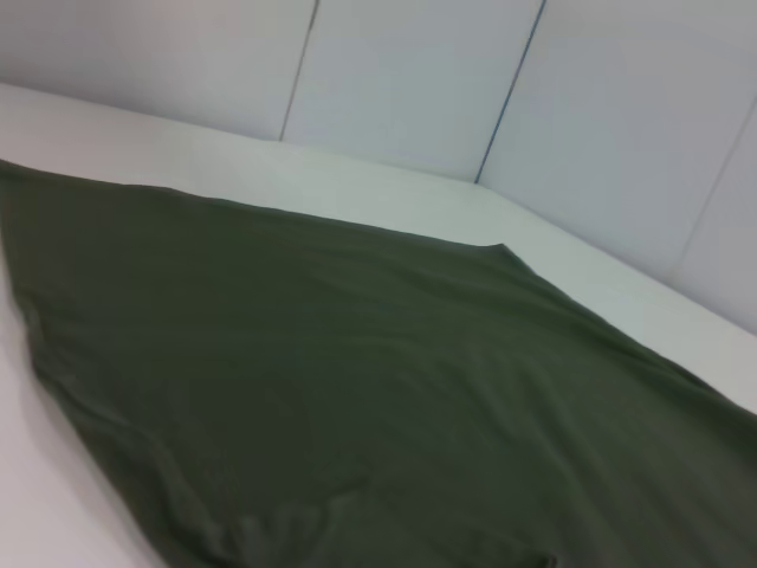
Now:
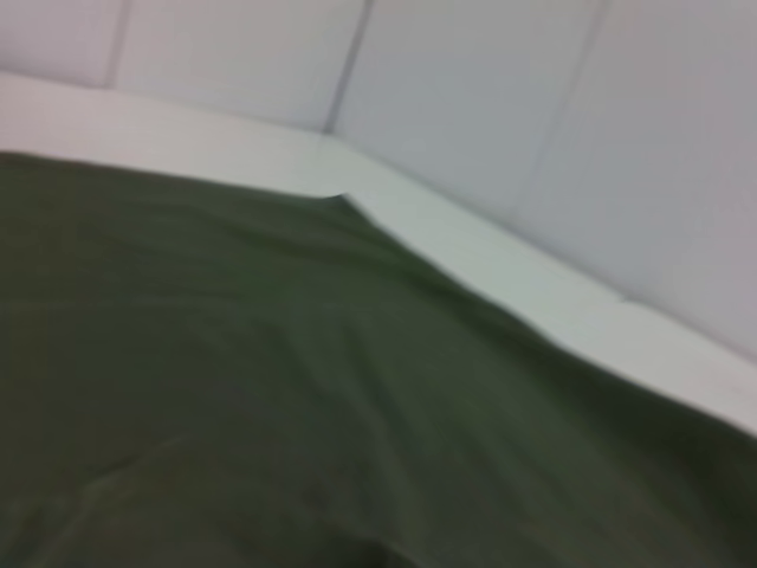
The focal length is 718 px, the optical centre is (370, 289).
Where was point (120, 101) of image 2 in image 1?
[294, 153]
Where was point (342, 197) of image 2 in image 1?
[502, 246]
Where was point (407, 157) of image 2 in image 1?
[558, 209]
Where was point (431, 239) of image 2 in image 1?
[589, 291]
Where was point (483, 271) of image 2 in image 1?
[646, 326]
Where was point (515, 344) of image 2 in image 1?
[691, 403]
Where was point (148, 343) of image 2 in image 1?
[353, 377]
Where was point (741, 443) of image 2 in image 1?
out of view
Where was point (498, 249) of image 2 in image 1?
[658, 304]
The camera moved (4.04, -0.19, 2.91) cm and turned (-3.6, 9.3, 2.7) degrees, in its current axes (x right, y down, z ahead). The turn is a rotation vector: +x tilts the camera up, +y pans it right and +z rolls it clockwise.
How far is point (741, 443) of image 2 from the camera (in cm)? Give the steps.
In image 1: out of view, so can't triangulate
Estimated depth: about 42.0 cm
